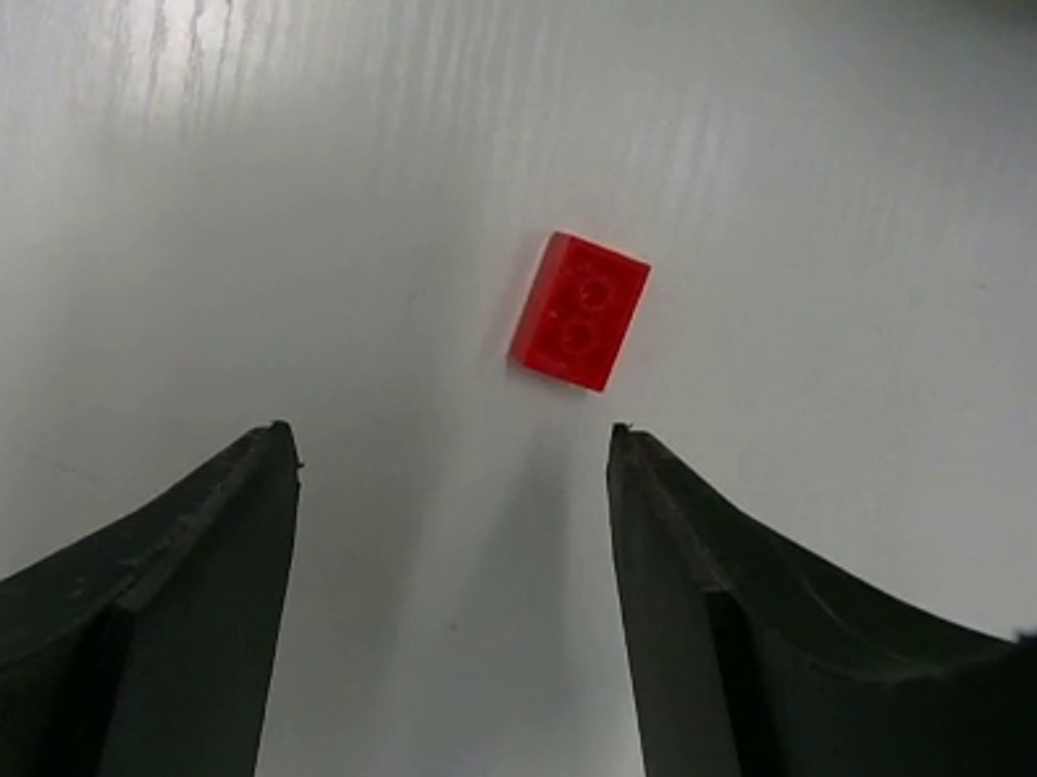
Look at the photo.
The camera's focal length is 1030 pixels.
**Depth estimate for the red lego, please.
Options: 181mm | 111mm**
181mm

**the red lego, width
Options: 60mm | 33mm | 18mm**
18mm

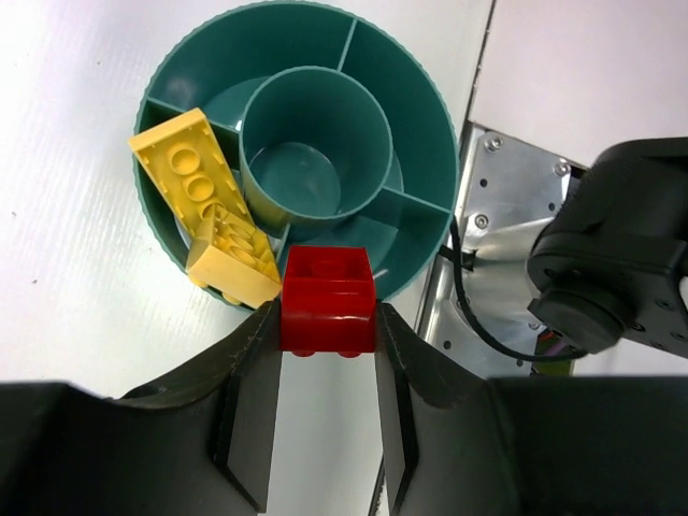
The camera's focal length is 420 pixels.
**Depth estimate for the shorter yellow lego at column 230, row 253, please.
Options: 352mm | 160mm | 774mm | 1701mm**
160mm

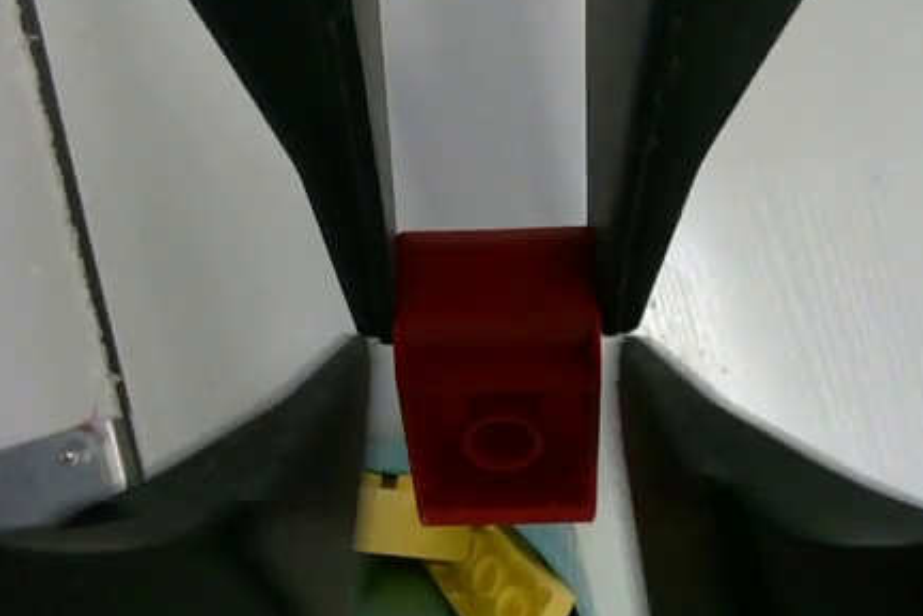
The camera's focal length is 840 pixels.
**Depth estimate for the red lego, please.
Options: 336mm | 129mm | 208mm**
129mm

